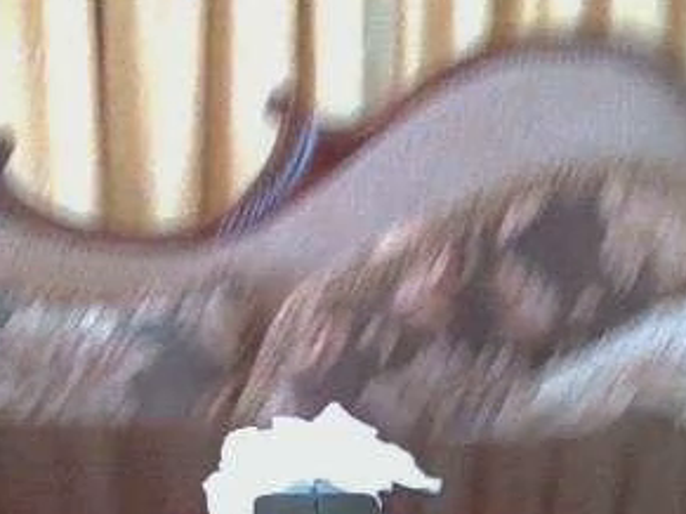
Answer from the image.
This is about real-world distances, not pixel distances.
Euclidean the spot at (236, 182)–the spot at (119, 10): 0.5 m
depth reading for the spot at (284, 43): 2.2 m
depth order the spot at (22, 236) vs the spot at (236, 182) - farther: the spot at (236, 182)
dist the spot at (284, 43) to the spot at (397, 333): 1.0 m
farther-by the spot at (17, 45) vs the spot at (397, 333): 0.7 m
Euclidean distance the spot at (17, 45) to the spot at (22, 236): 0.7 m
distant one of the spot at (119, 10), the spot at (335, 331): the spot at (119, 10)
